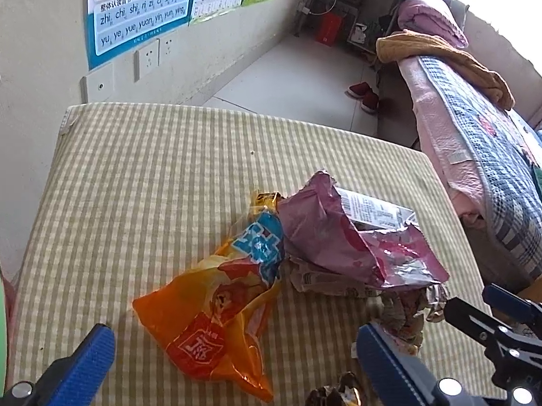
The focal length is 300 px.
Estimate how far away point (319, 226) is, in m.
0.210
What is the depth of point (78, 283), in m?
0.219
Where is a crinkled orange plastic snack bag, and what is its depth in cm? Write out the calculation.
Position in the image: (208, 318)
Endpoints: (158, 289), (274, 297)
Size in the image = √((274 - 158)² + (297 - 289)²) = 116 px
Physical size ≈ 8.2 cm
Depth = focal length · physical size / size in the image = 300 · 8.2 / 116 = 21.2 cm
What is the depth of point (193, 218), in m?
0.274
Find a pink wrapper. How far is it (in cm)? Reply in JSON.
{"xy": [307, 235], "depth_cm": 21.5}
